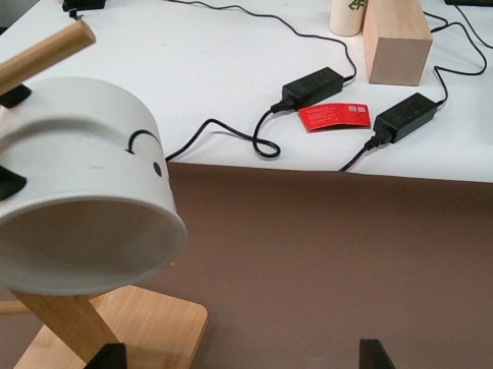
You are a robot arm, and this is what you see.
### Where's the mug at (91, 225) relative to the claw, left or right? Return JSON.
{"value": "left"}

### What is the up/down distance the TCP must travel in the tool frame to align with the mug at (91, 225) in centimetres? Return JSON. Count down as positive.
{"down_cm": -4.2}

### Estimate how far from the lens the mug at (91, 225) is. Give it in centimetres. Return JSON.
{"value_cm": 23.1}

